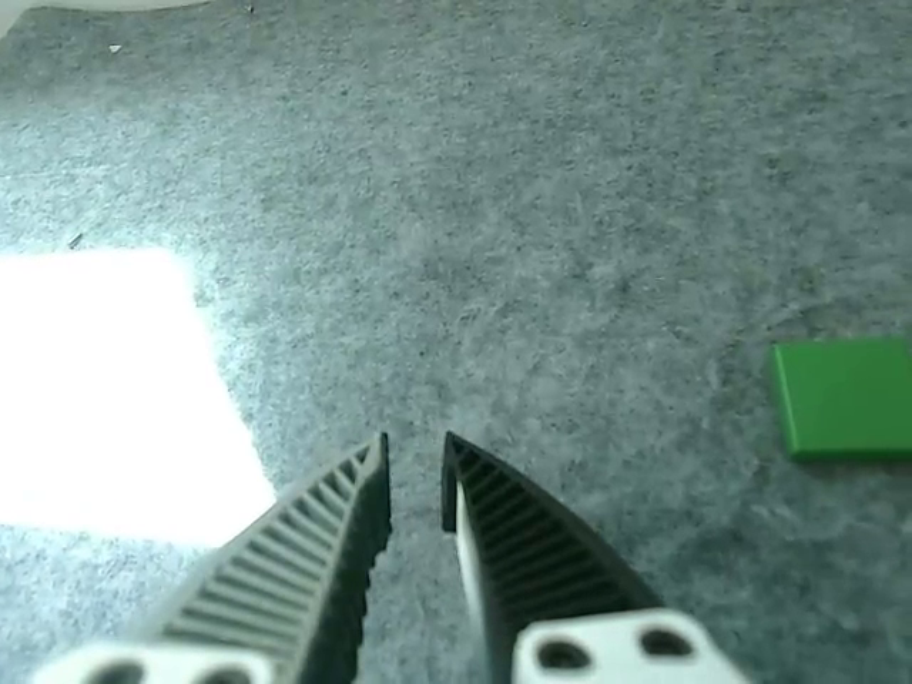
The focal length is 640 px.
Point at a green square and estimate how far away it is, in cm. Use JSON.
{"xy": [844, 398], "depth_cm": 17.1}
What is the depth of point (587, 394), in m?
0.197
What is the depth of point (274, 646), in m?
0.077
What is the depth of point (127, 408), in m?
0.232
